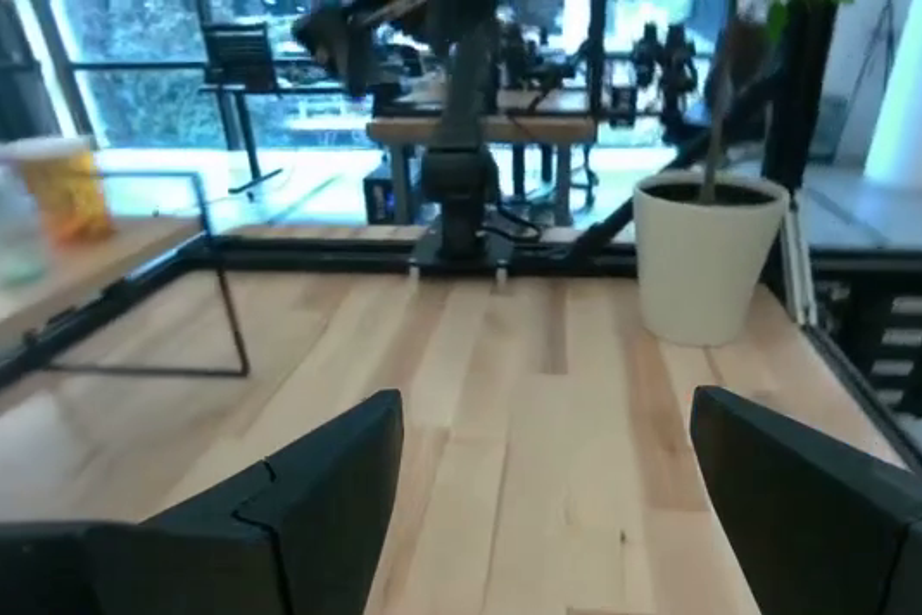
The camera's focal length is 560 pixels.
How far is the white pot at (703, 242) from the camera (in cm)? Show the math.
Real span ≈ 10.9 cm
Opposite edges: (639, 258), (765, 258)
Span in pixels = 765 − 639 = 126 px
Depth = focal length × real span / span in pixels = 560 × 10.9 / 126 = 48.4 cm
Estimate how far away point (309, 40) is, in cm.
41.7
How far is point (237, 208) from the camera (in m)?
3.63
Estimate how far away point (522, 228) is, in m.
0.75
